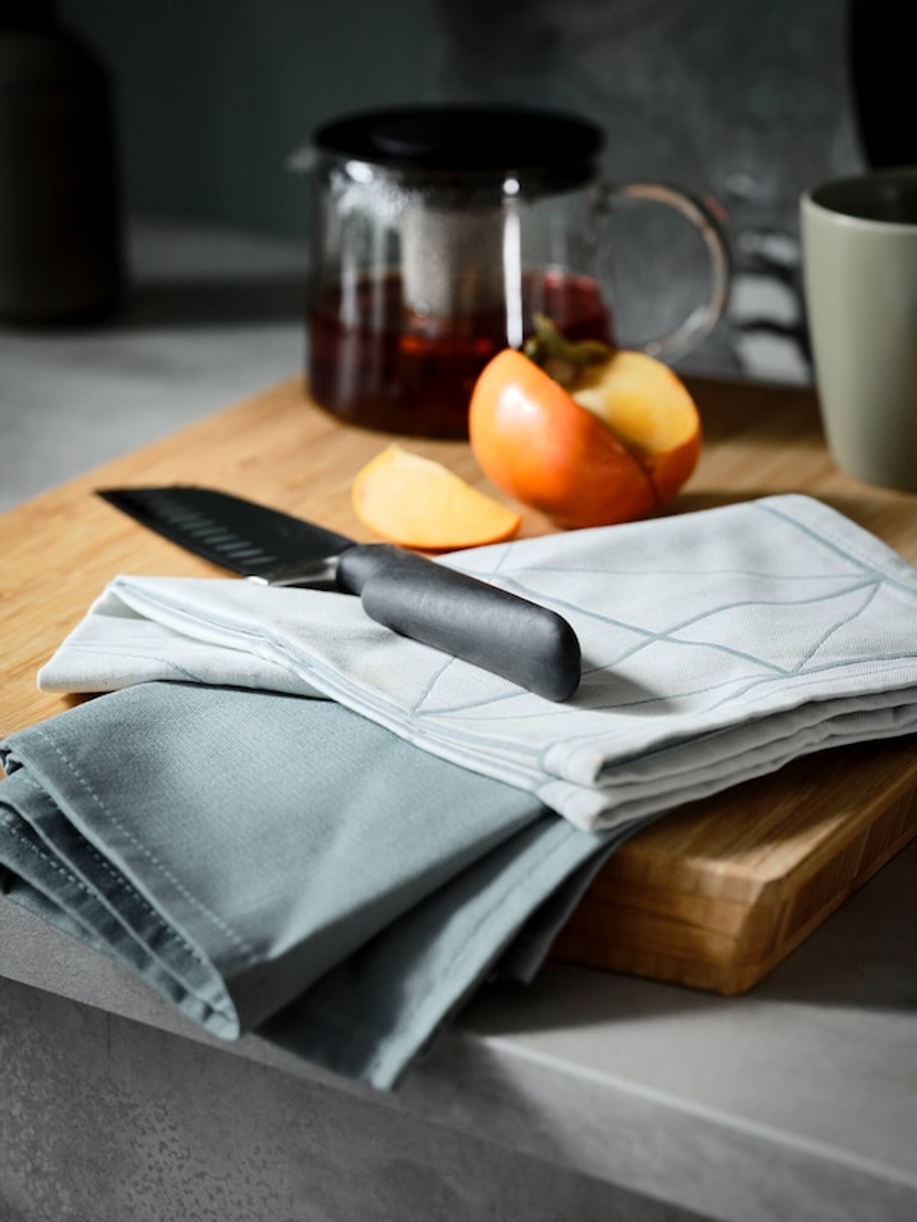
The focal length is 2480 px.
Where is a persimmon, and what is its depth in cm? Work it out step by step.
Location: (583, 429)
Edge pixels: (473, 402), (696, 457)
Size in pixels = sqrt((696 - 473)**2 + (457 - 402)**2) = 230 px
Physical size ~ 8.2 cm
Depth = focal length * physical size / size in pixels = 2480 * 8.2 / 230 = 88.4 cm
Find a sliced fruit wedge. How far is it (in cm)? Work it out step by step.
Location: (427, 504)
Edge pixels: (353, 481), (515, 532)
Size in pixels = sqrt((515 - 353)**2 + (532 - 481)**2) = 170 px
Physical size ~ 6.0 cm
Depth = focal length * physical size / size in pixels = 2480 * 6.0 / 170 = 87.5 cm
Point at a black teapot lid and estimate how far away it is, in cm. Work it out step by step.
Location: (468, 141)
Edge pixels: (315, 135), (602, 144)
Size in pixels = sqrt((602 - 315)**2 + (144 - 135)**2) = 287 px
Physical size ~ 11.3 cm
Depth = focal length * physical size / size in pixels = 2480 * 11.3 / 287 = 97.6 cm
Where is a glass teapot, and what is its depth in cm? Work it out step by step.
Location: (462, 255)
Edge pixels: (309, 307), (676, 188)
Size in pixels = sqrt((676 - 309)**2 + (307 - 188)**2) = 386 px
Physical size ~ 15.1 cm
Depth = focal length * physical size / size in pixels = 2480 * 15.1 / 386 = 97.0 cm
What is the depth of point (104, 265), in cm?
123.1
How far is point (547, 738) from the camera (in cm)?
69.8
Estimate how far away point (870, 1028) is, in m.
0.676
